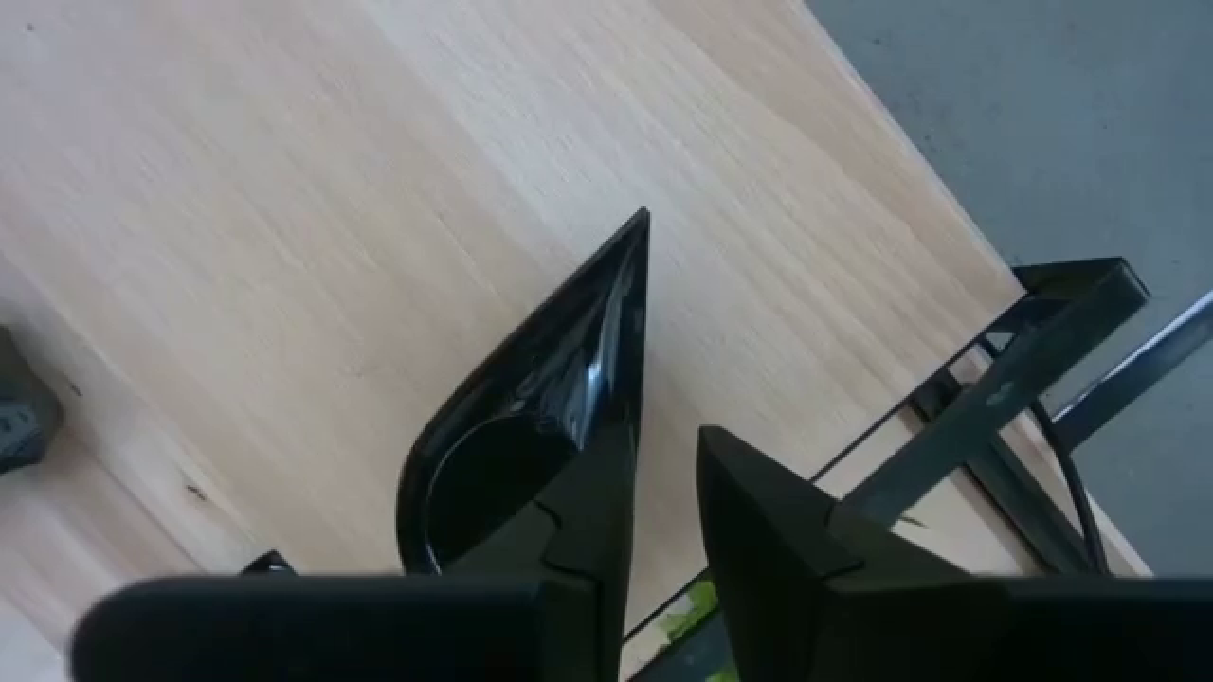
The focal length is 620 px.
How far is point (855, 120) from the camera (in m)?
0.158
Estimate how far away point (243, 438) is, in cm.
15.4
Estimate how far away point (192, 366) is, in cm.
15.3
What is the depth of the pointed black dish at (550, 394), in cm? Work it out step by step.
Physical size ≈ 7.9 cm
Edge pixels: (403, 560), (644, 327)
Apparent size = sqrt((644 - 403)^2 + (560 - 327)^2) = 335 px
Distance = focal length * physical size / apparent size = 620 * 7.9 / 335 = 14.6 cm
